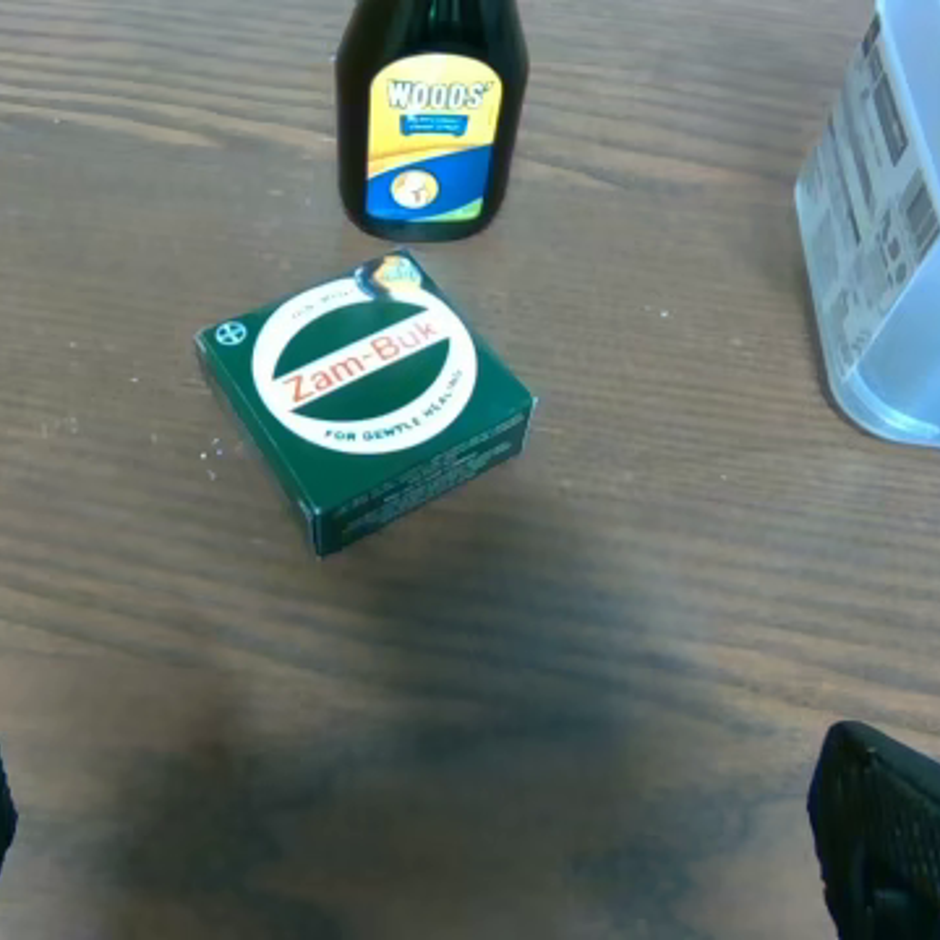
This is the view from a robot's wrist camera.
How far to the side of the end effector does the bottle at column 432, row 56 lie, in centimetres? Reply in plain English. The lateral offset of the bottle at column 432, row 56 from the gripper fingertips is 1 cm to the right.
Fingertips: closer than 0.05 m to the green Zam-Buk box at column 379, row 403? no
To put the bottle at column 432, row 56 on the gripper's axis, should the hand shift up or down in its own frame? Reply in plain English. To aim directly at the bottle at column 432, row 56, the end effector must shift, in its own frame, up.
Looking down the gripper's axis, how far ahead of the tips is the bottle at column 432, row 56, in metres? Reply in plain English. Along the tool axis, the bottle at column 432, row 56 sits beyond the tool tip by 0.17 m.
